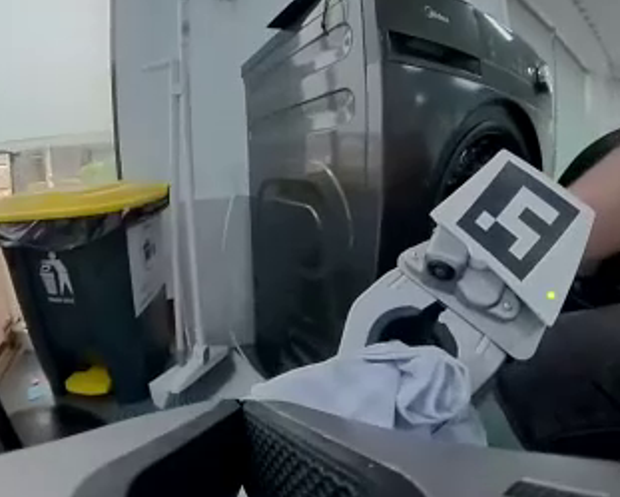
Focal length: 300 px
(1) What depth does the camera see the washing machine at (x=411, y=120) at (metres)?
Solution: 0.376 metres
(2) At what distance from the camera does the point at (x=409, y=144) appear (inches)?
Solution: 15.1 inches
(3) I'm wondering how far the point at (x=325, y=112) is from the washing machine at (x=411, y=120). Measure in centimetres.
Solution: 13.2 centimetres
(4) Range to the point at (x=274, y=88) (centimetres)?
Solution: 56.8 centimetres
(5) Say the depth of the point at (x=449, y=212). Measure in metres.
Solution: 0.188 metres
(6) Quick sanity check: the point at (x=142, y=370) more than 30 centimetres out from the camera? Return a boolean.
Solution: True
